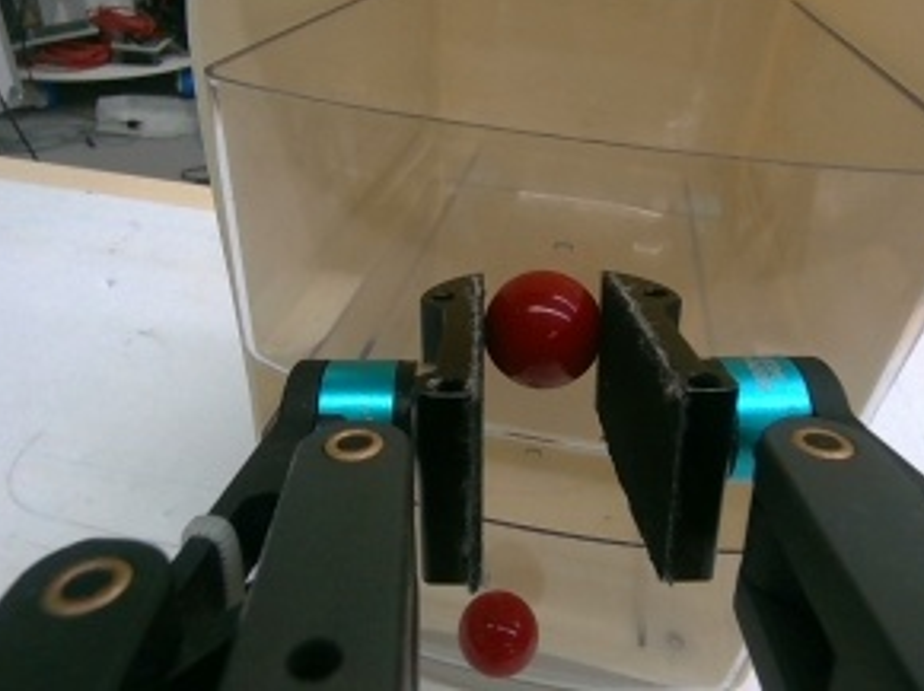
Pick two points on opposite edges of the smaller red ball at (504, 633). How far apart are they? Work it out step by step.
True size: about 1.6 cm
Endpoints: (460, 633), (536, 633)
Size in the image = 536 - 460 = 76 px
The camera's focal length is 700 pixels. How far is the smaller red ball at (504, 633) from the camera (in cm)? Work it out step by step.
Distance = focal length * true size / size in the image = 700 * 1.6 / 76 = 14.7 cm
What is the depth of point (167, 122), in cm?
213.7
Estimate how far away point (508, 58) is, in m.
0.26
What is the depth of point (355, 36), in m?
0.18
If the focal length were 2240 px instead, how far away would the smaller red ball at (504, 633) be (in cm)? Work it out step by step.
Distance = focal length * true size / size in the image = 2240 * 1.6 / 76 = 47.2 cm
